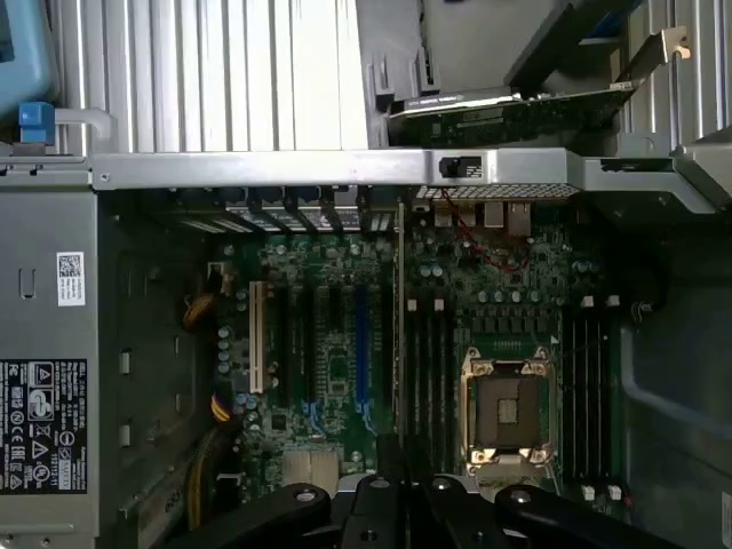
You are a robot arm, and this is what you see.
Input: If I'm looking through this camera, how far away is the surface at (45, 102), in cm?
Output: 35.6cm
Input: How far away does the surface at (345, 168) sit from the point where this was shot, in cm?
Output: 21.2cm
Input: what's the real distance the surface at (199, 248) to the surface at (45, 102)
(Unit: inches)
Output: 6.9in
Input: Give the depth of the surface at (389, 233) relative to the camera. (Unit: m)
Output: 0.364m
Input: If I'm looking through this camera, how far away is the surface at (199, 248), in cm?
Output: 34.6cm
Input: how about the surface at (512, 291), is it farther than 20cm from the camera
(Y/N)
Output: Y
